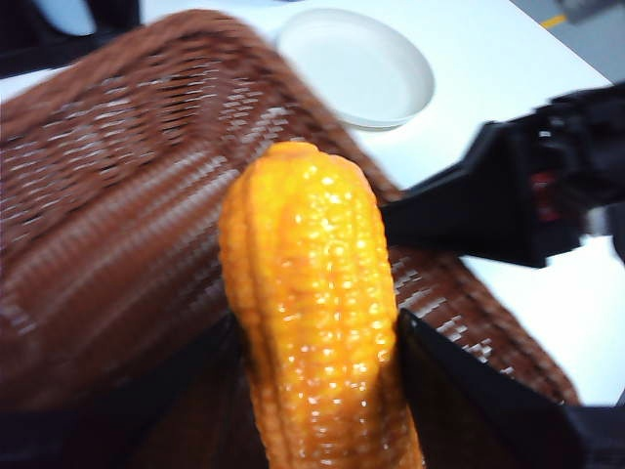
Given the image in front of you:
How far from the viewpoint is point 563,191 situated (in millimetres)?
189

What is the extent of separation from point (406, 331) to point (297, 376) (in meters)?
0.031

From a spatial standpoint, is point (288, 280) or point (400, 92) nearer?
point (288, 280)

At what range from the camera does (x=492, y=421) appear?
0.249ft

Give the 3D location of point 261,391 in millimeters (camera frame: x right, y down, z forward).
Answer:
(-16, 42, 120)

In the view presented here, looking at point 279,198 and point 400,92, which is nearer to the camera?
point 279,198

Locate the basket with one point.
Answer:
(118, 195)

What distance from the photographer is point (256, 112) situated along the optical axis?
0.317 meters

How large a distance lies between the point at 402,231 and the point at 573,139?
8.7 centimetres

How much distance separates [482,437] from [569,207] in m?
0.145

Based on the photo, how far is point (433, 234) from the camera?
0.225m

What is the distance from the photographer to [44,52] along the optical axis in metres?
0.414

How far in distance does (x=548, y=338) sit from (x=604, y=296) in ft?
0.356

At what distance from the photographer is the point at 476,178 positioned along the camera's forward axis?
203 millimetres

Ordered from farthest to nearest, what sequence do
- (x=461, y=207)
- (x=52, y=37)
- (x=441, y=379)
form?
(x=52, y=37) → (x=461, y=207) → (x=441, y=379)

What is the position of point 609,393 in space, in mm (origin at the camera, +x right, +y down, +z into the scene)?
(274, 150, 421)

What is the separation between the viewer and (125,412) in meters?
0.076

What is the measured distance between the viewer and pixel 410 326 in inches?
4.59
